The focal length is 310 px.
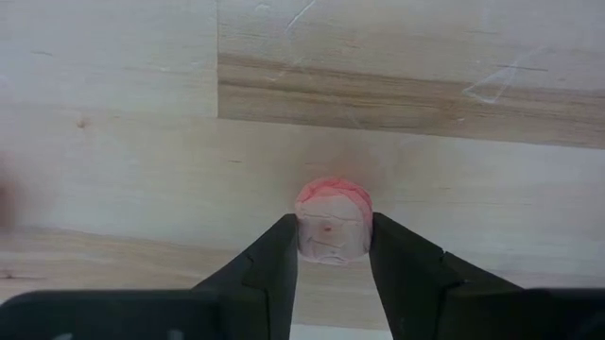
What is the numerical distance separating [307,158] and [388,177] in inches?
1.24

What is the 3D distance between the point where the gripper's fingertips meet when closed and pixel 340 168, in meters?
0.02

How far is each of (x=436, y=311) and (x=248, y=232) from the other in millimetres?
80

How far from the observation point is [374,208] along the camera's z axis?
120 millimetres

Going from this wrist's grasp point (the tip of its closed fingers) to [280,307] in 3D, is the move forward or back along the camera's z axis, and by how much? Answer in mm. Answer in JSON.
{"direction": "back", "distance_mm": 37}

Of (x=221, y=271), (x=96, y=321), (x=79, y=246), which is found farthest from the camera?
(x=79, y=246)

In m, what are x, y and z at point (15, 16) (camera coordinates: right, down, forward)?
(-0.095, -0.051, 0.101)

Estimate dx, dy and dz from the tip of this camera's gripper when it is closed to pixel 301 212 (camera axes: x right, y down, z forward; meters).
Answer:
(-0.011, -0.005, -0.005)

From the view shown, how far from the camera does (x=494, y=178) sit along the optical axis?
115 millimetres

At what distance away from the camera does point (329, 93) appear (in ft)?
0.35

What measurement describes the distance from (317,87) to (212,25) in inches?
1.57

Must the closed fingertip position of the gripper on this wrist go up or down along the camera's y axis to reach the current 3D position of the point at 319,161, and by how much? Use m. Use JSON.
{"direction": "up", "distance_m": 0.022}

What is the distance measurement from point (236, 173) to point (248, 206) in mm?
14

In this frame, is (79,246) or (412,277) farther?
(79,246)

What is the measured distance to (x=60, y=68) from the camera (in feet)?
0.35

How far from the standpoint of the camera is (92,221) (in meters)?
0.12

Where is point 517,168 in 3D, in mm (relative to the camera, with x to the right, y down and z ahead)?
(80, -1, 114)

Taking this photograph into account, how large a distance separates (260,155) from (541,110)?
10.1cm

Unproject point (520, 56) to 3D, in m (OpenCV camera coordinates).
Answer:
(0.072, -0.039, 0.102)

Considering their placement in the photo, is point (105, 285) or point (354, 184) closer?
point (354, 184)

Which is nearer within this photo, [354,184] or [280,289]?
[280,289]

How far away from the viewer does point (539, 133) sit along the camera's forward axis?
0.359 feet

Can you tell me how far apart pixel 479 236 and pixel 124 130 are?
14.3 cm

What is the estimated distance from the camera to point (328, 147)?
4.44 inches

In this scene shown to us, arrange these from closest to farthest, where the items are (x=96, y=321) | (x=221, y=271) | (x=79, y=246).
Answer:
(x=96, y=321)
(x=221, y=271)
(x=79, y=246)

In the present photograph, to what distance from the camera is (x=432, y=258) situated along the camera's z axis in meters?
0.07

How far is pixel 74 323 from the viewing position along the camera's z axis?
3.6 cm
